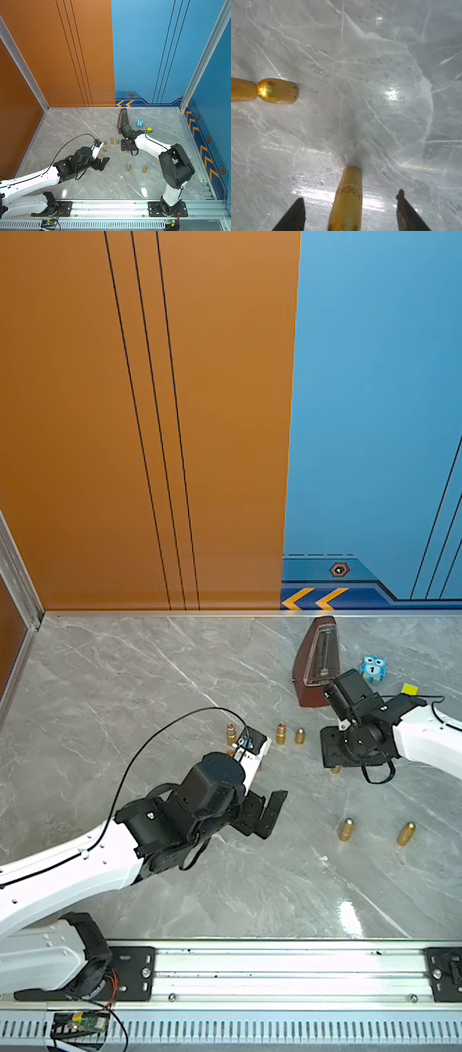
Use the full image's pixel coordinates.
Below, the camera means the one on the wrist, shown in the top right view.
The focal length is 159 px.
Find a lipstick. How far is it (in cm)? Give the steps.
Position in the image: (345, 211)
Edges: (330, 211), (362, 215)
Size in the image = sqrt((362 - 330)^2 + (215 - 211)^2) = 32 px
Actual size: about 1.8 cm
Depth = focal length * actual size / size in the image = 159 * 1.8 / 32 = 8.9 cm
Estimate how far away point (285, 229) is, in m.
0.069
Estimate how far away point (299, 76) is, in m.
0.142
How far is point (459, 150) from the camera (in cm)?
13.5
